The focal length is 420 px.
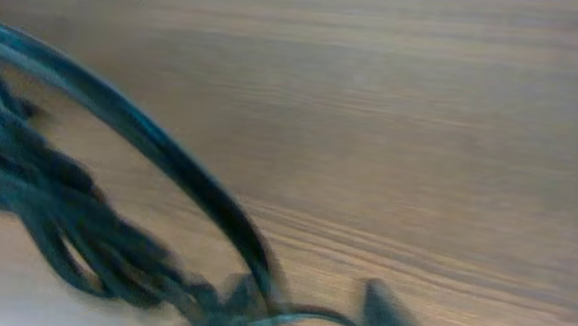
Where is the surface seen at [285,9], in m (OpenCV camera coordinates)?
(-0.005, -0.223, 0.598)

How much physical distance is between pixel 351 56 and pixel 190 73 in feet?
0.721

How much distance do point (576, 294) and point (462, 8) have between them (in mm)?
368

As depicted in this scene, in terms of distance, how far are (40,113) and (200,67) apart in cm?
23.7

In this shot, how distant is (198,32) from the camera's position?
2.006 feet

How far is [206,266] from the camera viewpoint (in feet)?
1.408

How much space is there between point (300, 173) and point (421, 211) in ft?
0.442

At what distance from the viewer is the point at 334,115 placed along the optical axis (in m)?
0.488

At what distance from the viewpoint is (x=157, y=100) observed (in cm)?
55.9

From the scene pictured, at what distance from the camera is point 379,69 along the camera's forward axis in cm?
50.8

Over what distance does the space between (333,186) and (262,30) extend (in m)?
0.270

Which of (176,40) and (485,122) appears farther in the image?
(176,40)

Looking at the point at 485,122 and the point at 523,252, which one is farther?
the point at 485,122

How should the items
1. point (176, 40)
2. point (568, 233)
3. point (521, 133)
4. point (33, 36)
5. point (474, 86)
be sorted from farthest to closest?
point (33, 36), point (176, 40), point (474, 86), point (521, 133), point (568, 233)

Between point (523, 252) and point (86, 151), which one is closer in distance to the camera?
point (523, 252)

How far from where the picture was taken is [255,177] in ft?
1.537

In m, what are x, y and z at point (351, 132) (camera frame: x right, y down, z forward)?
(0.072, -0.035, 0.472)

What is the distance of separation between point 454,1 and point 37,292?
0.610 meters

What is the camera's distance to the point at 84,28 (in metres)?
0.672

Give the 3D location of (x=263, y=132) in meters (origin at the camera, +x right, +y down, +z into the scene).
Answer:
(-0.030, -0.037, 0.498)

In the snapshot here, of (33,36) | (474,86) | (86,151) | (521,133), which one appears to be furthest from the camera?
(33,36)

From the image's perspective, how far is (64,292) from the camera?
0.448m

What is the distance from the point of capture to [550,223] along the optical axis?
37.7 centimetres
